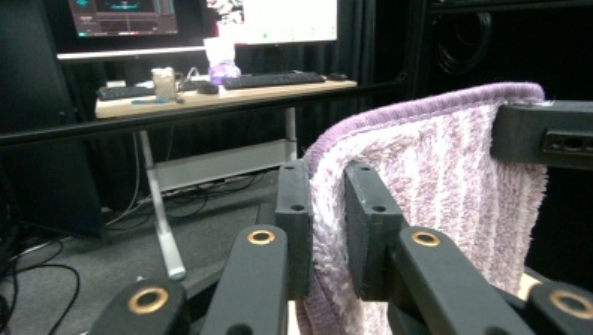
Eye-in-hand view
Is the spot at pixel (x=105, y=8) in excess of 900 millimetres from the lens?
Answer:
Yes
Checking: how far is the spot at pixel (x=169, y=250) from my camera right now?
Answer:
~148.7 centimetres
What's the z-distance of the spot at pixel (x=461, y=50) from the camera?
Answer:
~129.9 centimetres
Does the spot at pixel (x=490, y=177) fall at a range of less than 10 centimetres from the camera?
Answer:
No
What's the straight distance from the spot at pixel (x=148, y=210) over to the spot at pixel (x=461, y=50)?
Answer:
~179.5 centimetres
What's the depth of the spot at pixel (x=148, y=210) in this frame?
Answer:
~190.1 centimetres
